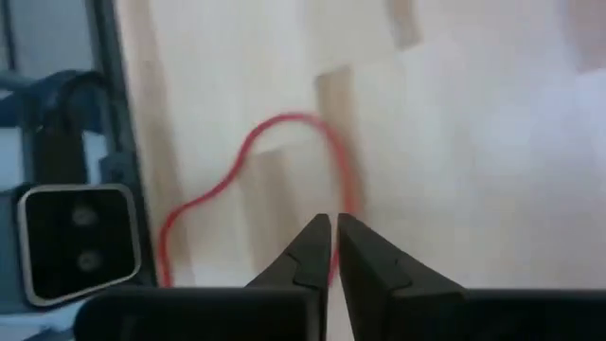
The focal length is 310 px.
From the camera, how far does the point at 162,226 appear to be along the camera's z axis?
0.151m

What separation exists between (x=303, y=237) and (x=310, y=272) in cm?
2.0

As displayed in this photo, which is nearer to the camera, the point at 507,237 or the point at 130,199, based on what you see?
the point at 507,237

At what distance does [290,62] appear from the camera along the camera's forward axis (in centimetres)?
13.1

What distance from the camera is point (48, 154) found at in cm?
12.3

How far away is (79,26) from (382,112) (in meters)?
0.175

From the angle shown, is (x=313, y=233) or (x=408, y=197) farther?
(x=408, y=197)

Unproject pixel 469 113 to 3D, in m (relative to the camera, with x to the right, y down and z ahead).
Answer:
(0.059, -0.021, 0.110)

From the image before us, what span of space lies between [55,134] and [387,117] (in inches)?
5.48

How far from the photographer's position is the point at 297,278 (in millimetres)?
62

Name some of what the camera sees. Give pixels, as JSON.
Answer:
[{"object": "red band", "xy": [234, 170]}]

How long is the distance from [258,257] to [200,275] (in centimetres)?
3.3

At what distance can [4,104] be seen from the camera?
123 millimetres

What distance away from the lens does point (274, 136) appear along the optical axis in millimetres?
133

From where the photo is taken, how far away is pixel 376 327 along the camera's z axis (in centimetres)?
6.7

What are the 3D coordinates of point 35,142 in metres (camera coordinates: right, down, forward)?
(-0.109, -0.012, 0.123)

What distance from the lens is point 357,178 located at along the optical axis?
0.122 m

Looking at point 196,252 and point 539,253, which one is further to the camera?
point 196,252
